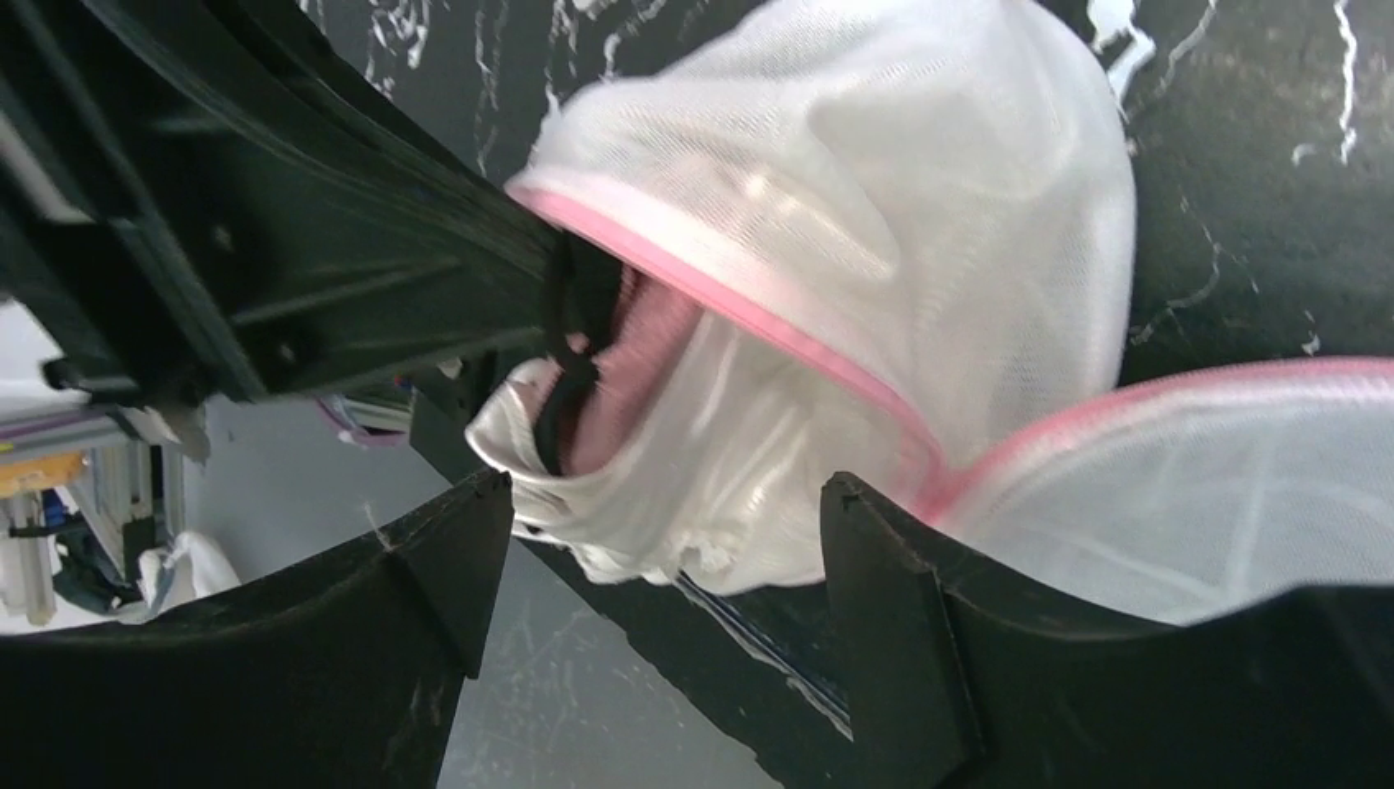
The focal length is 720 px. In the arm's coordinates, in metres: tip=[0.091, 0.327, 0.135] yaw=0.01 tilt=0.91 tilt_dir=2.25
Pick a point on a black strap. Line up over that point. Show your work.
Black strap: pixel (582, 275)
Where the gripper would land: (801, 431)
Offset right in the image ≈ -0.034 m
Offset up in the image ≈ 0.043 m
Image right, in the arm's axes = (cos(yaw), sin(yaw)) = (cos(0.01), sin(0.01)) = (1.000, 0.010)
Image up, in the arm's axes = (-sin(yaw), cos(yaw)) = (-0.010, 1.000)
Move = offset right × image right + offset up × image up = -0.034 × (1.000, 0.010) + 0.043 × (-0.010, 1.000) = (-0.034, 0.043) m
Target = tip + move = (0.091, 0.327) + (-0.034, 0.043) = (0.057, 0.370) m
Distance to move = √((-0.034)² + 0.043²) = 0.055 m
Lined up before the move (within 0.02 m)? 0.055 ≥ 0.02, so no
